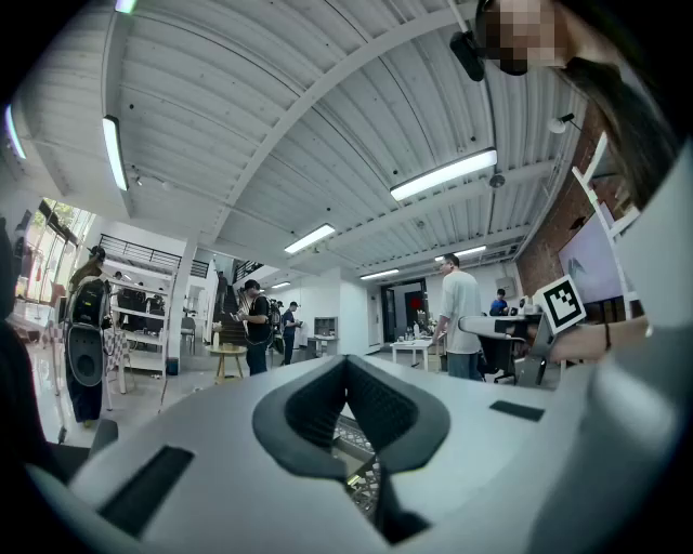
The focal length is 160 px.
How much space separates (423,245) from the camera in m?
3.717

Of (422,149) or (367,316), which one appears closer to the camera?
(422,149)

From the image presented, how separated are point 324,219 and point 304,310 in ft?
10.581

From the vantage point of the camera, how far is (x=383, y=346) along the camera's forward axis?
210.46 inches

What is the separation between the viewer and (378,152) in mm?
1561

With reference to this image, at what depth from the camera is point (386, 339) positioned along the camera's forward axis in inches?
203.96

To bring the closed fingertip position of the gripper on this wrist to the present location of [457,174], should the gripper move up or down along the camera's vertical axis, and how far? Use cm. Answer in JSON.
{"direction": "up", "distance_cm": 110.5}

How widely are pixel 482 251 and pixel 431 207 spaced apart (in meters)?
2.977

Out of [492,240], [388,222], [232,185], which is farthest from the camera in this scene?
[492,240]

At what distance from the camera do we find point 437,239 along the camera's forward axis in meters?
3.473

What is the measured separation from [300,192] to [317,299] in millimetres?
3333

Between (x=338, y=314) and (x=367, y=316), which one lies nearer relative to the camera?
(x=338, y=314)

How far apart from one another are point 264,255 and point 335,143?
3211mm

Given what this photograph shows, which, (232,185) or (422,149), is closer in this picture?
(422,149)

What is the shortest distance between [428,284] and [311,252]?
391.3cm

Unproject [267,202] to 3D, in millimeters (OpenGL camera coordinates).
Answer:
(-1177, 1128, -2263)

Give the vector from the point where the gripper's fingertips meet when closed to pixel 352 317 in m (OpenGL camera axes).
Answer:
(0.225, -1.161, -4.523)

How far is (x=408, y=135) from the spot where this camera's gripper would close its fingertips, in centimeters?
207.3

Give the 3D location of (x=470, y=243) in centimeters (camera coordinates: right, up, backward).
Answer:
(307.3, 77.8, -336.8)

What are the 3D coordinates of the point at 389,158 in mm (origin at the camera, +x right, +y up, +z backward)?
(526, 1380, -1638)

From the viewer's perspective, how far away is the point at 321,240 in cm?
353.2

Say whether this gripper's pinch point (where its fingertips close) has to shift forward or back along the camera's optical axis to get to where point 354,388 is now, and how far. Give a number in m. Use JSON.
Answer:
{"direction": "back", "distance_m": 0.019}

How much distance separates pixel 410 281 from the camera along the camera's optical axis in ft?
17.159

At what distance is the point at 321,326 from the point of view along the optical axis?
4.528 m

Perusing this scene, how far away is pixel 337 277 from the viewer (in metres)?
4.660

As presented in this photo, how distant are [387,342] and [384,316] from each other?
93.1 centimetres

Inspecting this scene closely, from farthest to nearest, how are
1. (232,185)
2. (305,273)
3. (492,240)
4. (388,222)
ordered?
(305,273), (492,240), (388,222), (232,185)
